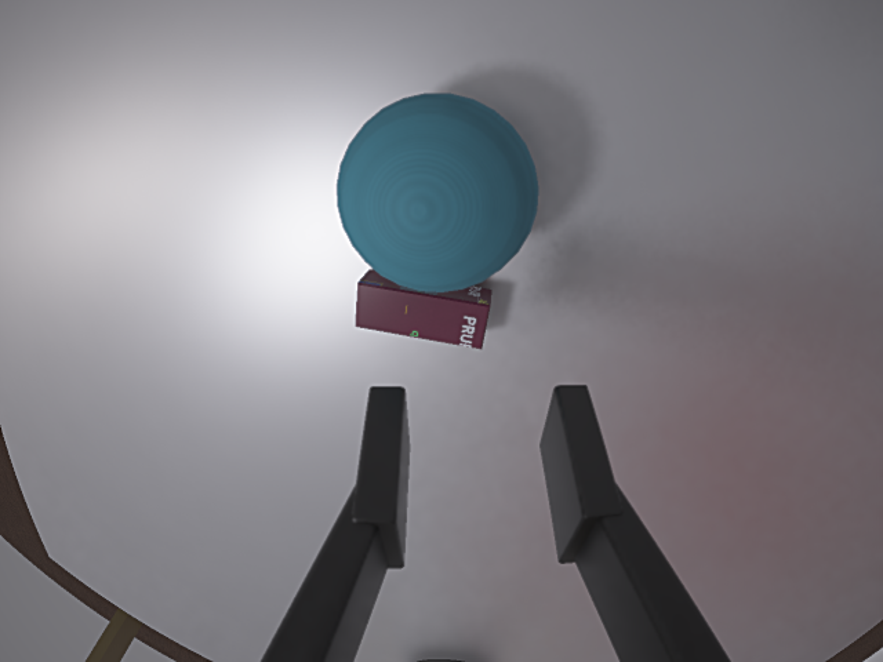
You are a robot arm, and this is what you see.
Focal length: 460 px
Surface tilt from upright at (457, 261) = 55 degrees
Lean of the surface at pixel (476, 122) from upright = 34 degrees
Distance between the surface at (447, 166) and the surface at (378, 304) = 3 in
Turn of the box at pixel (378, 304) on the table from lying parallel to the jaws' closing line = 8 degrees
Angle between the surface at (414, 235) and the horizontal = 10 degrees
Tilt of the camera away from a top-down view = 27 degrees
